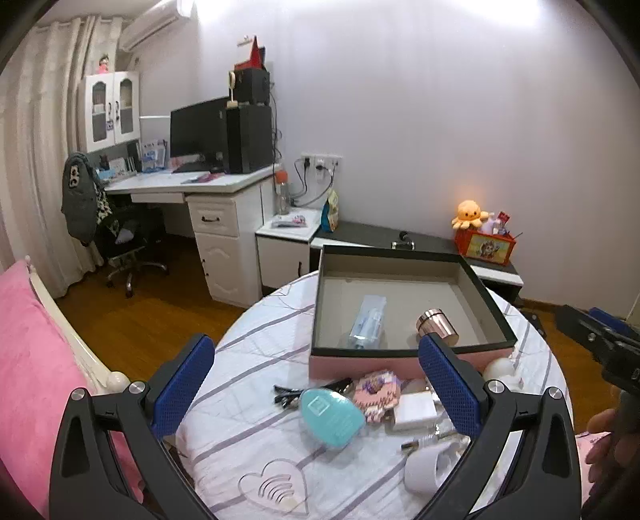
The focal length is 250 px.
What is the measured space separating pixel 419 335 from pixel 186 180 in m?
1.304

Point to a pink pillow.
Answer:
[28, 380]

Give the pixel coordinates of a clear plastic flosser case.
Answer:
(368, 320)

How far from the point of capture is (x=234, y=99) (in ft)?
3.326

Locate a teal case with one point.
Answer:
(332, 414)

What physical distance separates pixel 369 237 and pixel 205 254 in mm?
900

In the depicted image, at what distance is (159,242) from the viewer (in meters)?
1.512

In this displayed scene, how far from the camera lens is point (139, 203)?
134.7cm

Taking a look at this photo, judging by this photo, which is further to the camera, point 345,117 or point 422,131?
point 345,117

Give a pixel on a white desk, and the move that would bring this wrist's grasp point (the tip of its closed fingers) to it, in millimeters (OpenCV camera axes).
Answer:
(200, 192), offset (-550, -378, 945)

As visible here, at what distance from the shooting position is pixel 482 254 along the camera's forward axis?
3.637 feet

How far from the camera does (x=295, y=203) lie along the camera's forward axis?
1526mm

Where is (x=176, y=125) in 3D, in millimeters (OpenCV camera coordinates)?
(-948, -952, 1309)

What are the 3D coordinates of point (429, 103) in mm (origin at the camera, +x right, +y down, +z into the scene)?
(615, -850, 1003)

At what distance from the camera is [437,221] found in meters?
1.316

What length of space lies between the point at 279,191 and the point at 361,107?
2.218 ft

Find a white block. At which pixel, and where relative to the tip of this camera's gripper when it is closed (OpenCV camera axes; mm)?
(414, 410), offset (109, 125, 85)

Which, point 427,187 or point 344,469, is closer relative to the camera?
point 344,469

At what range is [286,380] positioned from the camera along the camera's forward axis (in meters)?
0.272

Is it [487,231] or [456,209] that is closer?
[487,231]

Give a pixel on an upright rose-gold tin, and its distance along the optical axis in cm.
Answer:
(436, 326), 29.0 cm

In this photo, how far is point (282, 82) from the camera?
3.812 feet

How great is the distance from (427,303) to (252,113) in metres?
1.179
